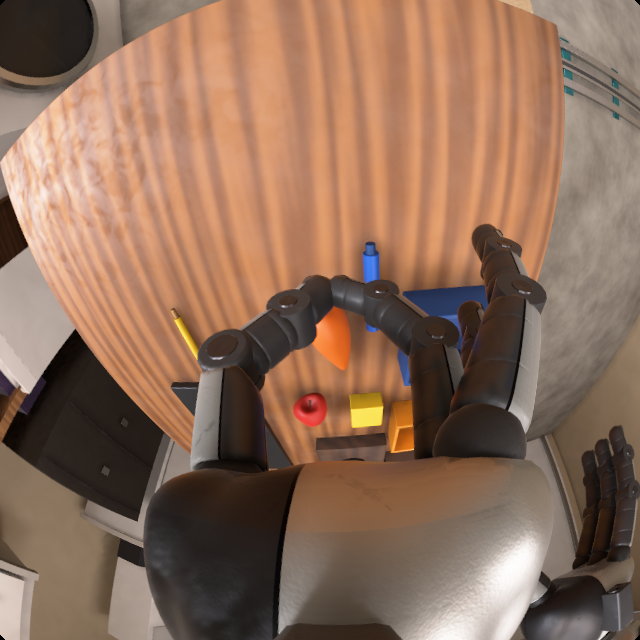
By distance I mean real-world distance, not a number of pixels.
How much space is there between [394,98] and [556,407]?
354.4 centimetres

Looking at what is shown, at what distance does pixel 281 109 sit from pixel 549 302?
1.830 m

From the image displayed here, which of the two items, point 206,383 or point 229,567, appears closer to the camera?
point 229,567

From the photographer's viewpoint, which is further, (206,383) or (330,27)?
(330,27)

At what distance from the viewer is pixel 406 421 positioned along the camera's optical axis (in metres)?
0.393

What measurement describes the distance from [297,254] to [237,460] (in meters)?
0.225

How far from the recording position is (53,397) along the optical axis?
83.4 centimetres

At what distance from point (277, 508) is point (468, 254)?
29.7 centimetres

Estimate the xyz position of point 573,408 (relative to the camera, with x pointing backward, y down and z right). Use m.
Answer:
(-2.261, 1.143, 3.273)

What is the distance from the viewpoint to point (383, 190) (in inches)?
8.66

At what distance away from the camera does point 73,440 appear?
2.593 feet

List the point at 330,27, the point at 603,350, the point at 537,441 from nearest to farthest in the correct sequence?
the point at 330,27 < the point at 603,350 < the point at 537,441

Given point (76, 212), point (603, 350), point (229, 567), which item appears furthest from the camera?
point (603, 350)

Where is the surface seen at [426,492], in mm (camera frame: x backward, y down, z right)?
(-29, 23, 14)

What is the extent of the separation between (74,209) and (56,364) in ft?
5.065

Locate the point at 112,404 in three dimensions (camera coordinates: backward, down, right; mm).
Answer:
(-1111, 457, -1121)

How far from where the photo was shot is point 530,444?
8.666ft

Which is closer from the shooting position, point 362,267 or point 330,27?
point 330,27

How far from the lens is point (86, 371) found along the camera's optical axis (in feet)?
3.178

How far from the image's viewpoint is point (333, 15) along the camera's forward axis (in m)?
0.116

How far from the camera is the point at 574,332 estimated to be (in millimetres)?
1424

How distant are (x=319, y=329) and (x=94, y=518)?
7.910 feet

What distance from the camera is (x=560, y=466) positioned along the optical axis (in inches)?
89.14
